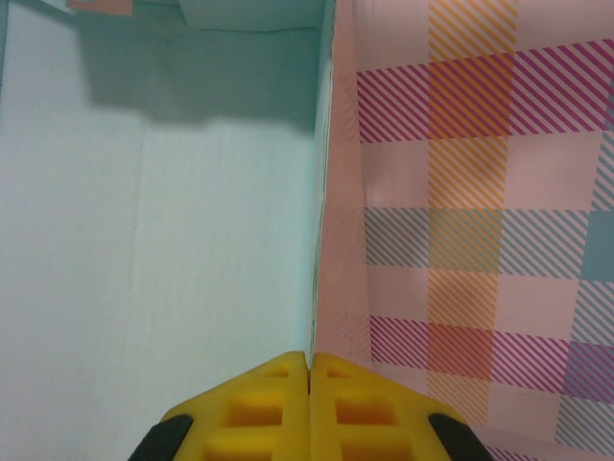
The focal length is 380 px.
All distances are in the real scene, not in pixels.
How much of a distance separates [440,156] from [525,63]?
0.127m

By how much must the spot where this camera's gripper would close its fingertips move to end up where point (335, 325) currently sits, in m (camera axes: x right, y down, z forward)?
(0.035, 0.068, 0.323)

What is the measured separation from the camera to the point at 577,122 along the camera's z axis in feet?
1.306

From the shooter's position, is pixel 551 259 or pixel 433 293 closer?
pixel 551 259

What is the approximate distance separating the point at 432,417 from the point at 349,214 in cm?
38.2

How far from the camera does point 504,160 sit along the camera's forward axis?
0.438 metres

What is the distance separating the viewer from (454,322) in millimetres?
534

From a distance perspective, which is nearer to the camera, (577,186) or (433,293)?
(577,186)

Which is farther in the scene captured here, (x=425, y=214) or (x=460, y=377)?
(x=460, y=377)

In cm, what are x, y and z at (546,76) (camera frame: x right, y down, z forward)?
(25.8, -16.4, 39.5)

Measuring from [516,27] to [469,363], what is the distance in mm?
436

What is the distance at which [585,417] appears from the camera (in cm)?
50.9

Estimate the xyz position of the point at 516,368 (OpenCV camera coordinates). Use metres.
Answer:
(0.299, 0.190, 0.522)

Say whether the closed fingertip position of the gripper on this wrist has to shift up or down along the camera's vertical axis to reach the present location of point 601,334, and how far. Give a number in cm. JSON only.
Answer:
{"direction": "down", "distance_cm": 9.2}

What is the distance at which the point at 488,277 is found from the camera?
19.39 inches

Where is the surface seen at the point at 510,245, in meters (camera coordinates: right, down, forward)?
(0.260, 0.017, 0.468)

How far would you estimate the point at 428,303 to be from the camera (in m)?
0.539

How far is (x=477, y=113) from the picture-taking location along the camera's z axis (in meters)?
0.432

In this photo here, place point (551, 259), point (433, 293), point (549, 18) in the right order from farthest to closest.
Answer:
point (433, 293) > point (551, 259) > point (549, 18)

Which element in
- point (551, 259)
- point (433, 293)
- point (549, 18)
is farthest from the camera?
point (433, 293)

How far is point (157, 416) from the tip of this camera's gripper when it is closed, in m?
0.068

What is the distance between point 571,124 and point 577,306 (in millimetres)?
223

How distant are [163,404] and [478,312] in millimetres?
486

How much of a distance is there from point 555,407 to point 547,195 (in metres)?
0.308

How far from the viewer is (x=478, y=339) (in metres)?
0.529

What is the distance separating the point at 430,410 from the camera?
6.5 centimetres

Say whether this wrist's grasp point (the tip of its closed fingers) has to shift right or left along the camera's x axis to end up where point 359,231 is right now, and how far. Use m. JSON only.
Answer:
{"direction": "right", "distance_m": 0.071}
